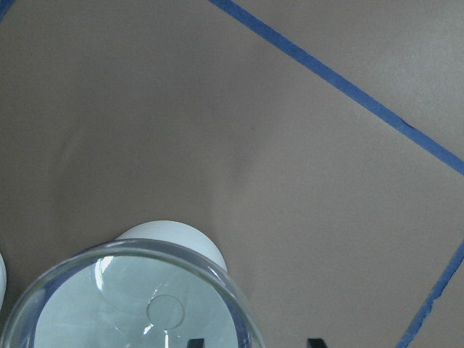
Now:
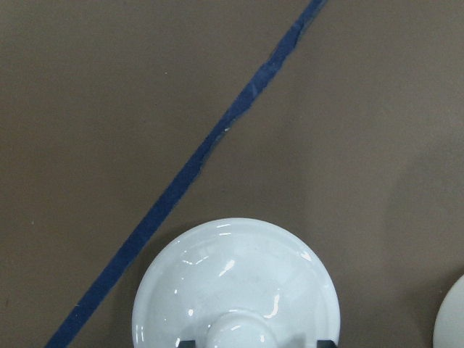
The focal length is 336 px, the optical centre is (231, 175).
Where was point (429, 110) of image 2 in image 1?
[77, 114]
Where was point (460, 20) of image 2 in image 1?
[99, 39]
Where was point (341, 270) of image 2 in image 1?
[15, 242]
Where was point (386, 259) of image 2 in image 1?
[50, 231]
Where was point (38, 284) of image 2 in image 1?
out of view
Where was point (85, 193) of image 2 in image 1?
out of view
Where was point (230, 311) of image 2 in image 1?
out of view
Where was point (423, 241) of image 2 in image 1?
[79, 216]
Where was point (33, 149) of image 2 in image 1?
out of view
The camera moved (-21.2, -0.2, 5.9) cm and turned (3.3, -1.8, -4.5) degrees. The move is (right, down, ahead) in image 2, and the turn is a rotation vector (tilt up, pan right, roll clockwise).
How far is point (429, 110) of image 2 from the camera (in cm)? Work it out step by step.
Same point in image 1: (77, 114)
Lens distortion: small
Corrected for the turn = (77, 114) rotated by (-3.3, 1.8, 4.5) degrees = (95, 123)
Disparity in x = 95 − 429 = -334 px
Pixels from centre = 95 − 231 = -136 px
Depth = (focal length × move right − pixels from centre × move ahead) / disparity = (336 × (-21.2) − (-136) × 5.9) / (-334) = (-7123.2 − (-802.4)) / (-334) = -6320.8 / (-334) = 18.9 cm
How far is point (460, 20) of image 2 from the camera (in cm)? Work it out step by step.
Same point in image 1: (99, 39)
Lens distortion: small
Corrected for the turn = (99, 39) rotated by (-3.3, 1.8, 4.5) degrees = (124, 53)
Disparity in x = 124 − 460 = -336 px
Pixels from centre = 124 − 231 = -107 px
Depth = (focal length × move right − pixels from centre × move ahead) / disparity = (336 × (-21.2) − (-107) × 5.9) / (-336) = (-7123.2 − (-631.3)) / (-336) = -6491.9 / (-336) = 19.3 cm
